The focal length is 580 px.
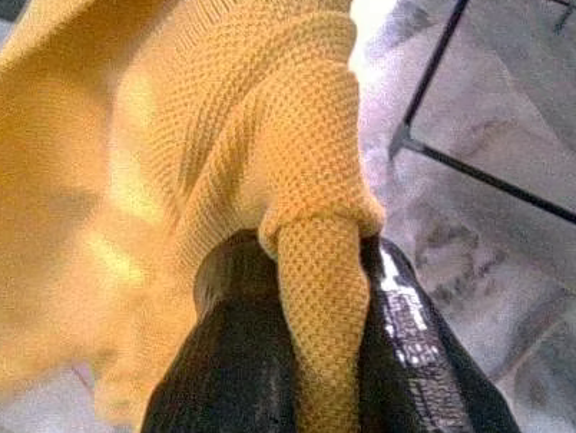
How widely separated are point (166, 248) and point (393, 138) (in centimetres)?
95.9

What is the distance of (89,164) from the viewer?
125 mm

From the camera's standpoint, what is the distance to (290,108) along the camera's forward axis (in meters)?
0.08

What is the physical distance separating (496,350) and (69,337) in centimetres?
83.4

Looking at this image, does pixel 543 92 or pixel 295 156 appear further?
pixel 543 92

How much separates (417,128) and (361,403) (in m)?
1.09

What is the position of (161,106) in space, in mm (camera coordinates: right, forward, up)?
(-24, 108, 21)

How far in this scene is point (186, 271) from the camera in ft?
0.35

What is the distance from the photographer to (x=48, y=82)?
11.8 centimetres

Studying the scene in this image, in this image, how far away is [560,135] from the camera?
115.3 centimetres

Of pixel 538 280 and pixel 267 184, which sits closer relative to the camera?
pixel 267 184

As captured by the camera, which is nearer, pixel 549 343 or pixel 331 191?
pixel 331 191

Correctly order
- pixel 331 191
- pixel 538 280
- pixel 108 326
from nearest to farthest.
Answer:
pixel 331 191, pixel 108 326, pixel 538 280

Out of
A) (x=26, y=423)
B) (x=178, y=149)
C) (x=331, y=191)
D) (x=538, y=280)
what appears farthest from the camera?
(x=538, y=280)

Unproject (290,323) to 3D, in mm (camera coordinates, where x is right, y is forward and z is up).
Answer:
(0, 66, -12)

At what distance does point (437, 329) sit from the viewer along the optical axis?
2.54 inches

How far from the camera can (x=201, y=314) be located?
0.07m

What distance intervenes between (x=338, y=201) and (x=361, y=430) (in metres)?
0.03

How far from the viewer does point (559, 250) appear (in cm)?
99.0

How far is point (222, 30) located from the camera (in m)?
0.09

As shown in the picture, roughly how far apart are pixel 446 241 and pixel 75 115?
35.55 inches

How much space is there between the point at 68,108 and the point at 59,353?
59mm

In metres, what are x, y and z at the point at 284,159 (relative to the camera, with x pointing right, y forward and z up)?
(0.000, 0.073, 0.007)
